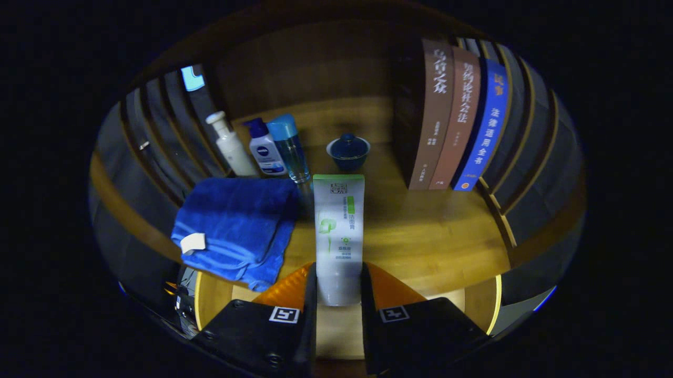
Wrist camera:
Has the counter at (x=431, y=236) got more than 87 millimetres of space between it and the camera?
yes
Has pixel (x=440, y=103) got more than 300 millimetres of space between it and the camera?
no
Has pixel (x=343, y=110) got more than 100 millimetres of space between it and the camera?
yes
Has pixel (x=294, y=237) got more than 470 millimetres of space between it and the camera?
no
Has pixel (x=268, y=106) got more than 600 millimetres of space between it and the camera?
no
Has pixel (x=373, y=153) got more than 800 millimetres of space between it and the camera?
no
